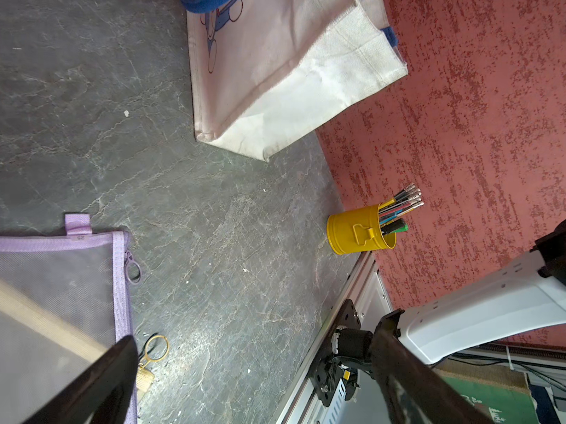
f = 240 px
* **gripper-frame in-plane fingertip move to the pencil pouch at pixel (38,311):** Left by 18.0 cm, down by 7.0 cm
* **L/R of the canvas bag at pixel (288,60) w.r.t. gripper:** Right
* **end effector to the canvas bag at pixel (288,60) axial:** 22.0 cm
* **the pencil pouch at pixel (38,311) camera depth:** 19.6 cm
